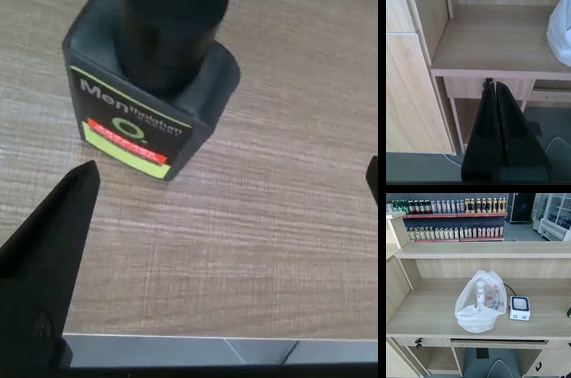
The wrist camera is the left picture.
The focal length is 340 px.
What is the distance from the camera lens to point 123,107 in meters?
0.139

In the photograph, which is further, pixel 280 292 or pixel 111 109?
pixel 280 292

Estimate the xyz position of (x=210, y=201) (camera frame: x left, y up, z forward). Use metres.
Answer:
(-0.015, -0.008, 0.224)

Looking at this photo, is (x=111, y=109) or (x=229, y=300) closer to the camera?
(x=111, y=109)

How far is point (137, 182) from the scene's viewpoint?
0.217 metres

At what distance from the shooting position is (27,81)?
218 millimetres

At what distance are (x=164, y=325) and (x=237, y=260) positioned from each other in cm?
6.0

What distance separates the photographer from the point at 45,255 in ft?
0.271

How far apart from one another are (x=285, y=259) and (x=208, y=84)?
0.476ft

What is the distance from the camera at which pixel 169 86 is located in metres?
0.118

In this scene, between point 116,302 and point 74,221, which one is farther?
point 116,302

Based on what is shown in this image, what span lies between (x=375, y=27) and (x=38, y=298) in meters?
0.330

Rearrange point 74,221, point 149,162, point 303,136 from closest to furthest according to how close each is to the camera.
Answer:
point 74,221 → point 149,162 → point 303,136

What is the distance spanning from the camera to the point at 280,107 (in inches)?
9.83

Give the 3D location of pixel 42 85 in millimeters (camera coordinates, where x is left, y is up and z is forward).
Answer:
(92, 65, 219)

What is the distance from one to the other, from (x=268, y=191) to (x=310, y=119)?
0.067 meters

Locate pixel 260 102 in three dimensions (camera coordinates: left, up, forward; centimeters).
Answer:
(-5.3, 6.3, 24.7)

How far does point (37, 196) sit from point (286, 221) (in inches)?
6.31

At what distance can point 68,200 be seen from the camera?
100 mm

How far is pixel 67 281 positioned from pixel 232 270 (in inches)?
5.54

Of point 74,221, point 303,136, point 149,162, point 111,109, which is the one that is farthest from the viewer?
point 303,136

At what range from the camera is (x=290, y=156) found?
0.796ft

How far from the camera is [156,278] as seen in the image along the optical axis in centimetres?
20.8
